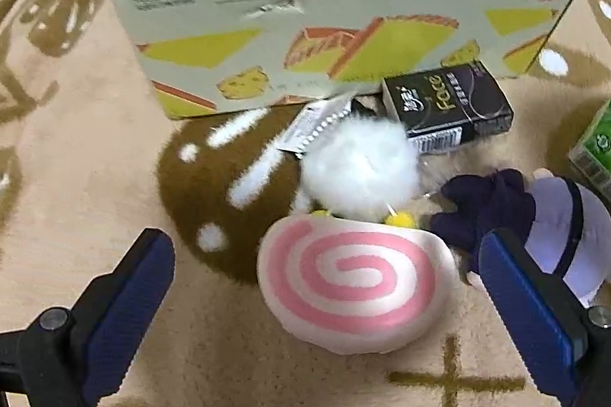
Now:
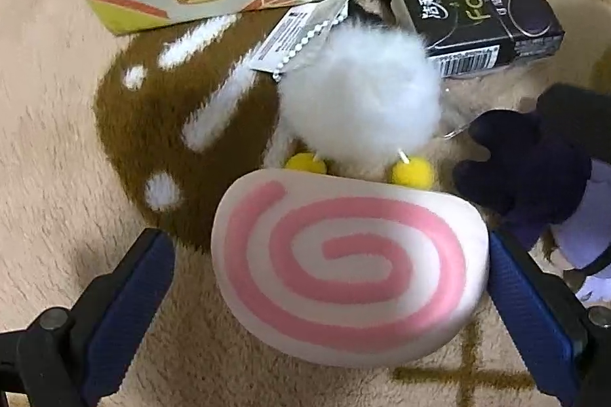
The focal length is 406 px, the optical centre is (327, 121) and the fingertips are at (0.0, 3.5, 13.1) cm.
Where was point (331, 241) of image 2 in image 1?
[343, 259]
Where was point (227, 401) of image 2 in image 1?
[255, 400]
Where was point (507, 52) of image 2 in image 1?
[469, 131]
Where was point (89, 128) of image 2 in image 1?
[151, 189]
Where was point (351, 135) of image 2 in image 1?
[353, 196]
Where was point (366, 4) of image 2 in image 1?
[364, 101]
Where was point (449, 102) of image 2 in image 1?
[425, 171]
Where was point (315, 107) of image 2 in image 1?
[327, 176]
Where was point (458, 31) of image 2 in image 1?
[431, 118]
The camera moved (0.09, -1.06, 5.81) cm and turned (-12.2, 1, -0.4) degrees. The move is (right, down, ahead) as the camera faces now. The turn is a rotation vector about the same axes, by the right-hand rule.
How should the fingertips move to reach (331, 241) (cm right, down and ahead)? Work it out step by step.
In image 1: (343, 259)
Lens distortion: small
Without the rotation = (343, 259) rotated by (12.2, -1, 0.4) degrees = (335, 168)
Disparity in y = 168 − 241 = -73 px
Pixels from centre = 168 − 121 = 47 px
Depth = (focal length × move down − pixels from centre × move ahead) ÷ disparity = (406 × (-1.06) − 47 × 5.81) ÷ (-73) = (-430.36 − 273.07) ÷ (-73) = -703.43 ÷ (-73) = 9.6 cm
Right of the camera = (x − centre x) × depth ÷ focal length = (331 − 327) × 9.6 ÷ 406 = 0.1 cm
Down from the camera = (y − centre y) × depth ÷ focal length = (241 − 121) × 9.6 ÷ 406 = 2.8 cm
Offset = (right, down, depth) − fingertips = (0.1, 2.8, 9.6) − (0.0, 3.5, 13.1) = (0.1, -0.7, -3.5) cm
Between the fingers? maybe
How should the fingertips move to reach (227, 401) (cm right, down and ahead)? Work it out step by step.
In image 1: (255, 400)
Lens distortion: large, but it has little effect on this depth
Without the rotation = (255, 400) rotated by (12.2, -1, 0.4) degrees = (254, 288)
Disparity in y = 288 − 401 = -113 px
Pixels from centre = 288 − 121 = 167 px
Depth = (focal length × move down − pixels from centre × move ahead) ÷ disparity = (406 × (-1.06) − 167 × 5.81) ÷ (-113) = (-430.36 − 970.27) ÷ (-113) = -1400.63 ÷ (-113) = 12.4 cm
Right of the camera ≈ -3.8 cm
Down from the camera ≈ 10.7 cm
Offset = (right, down, depth) − fingertips = (-3.8, 10.7, 12.4) − (0.0, 3.5, 13.1) = (-3.8, 7.2, -0.7) cm
Between the fingers? no
